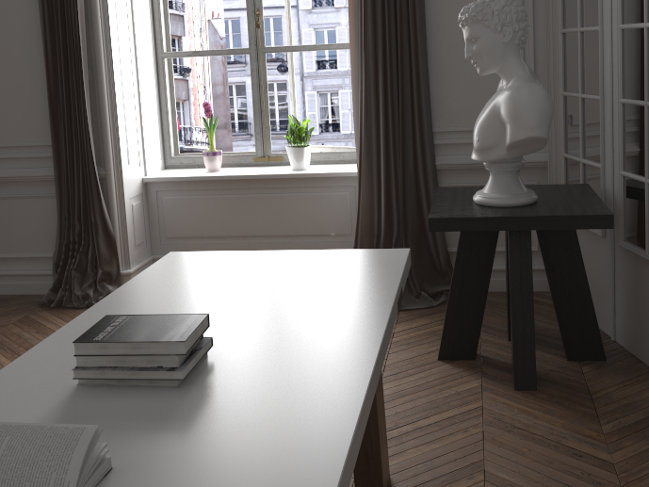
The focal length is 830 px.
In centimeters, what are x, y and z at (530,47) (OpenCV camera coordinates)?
(117, -111, 460)

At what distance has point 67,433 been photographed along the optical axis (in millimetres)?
1489

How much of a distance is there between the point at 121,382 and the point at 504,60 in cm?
231

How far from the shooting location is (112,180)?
519 cm

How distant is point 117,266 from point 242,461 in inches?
152

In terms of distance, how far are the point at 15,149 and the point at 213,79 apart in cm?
344

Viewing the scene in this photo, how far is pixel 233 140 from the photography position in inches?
339

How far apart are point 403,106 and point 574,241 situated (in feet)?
4.53

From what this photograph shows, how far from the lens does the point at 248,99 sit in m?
8.52

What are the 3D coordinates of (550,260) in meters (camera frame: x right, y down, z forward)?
(1.02, 0.08, 3.77)

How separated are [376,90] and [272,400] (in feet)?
10.3

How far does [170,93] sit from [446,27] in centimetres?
217

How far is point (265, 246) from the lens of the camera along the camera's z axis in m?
5.54

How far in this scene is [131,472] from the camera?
1.53 m

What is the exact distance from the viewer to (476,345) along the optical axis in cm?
392

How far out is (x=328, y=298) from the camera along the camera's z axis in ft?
8.10

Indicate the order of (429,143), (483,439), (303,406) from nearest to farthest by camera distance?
(303,406)
(483,439)
(429,143)

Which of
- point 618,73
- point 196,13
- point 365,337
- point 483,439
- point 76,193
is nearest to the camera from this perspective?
point 365,337

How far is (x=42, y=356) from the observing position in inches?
84.1

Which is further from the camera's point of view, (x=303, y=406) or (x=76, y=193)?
(x=76, y=193)

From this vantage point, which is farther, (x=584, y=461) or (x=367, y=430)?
(x=584, y=461)

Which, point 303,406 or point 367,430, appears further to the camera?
point 367,430

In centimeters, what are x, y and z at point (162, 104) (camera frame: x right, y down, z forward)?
(-113, -97, 576)
